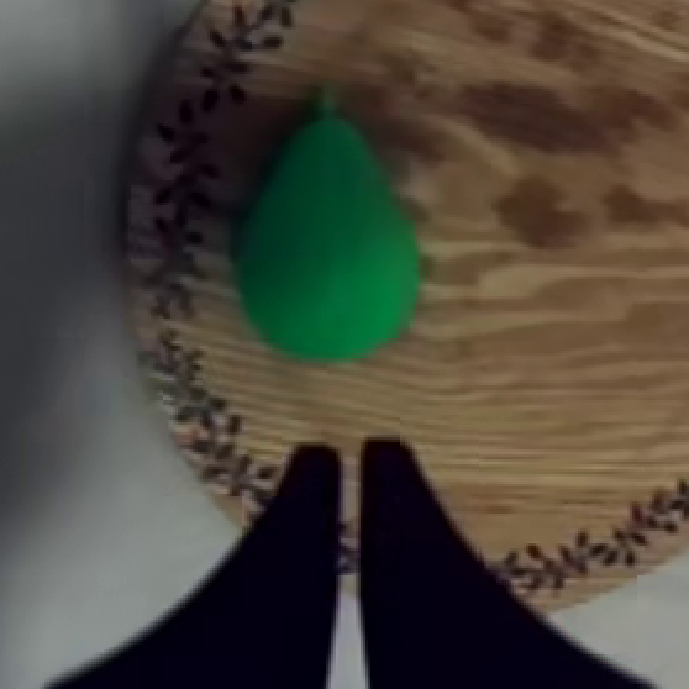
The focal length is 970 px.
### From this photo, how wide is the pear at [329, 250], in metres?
0.059 metres

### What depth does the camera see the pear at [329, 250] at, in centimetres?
30.1 centimetres

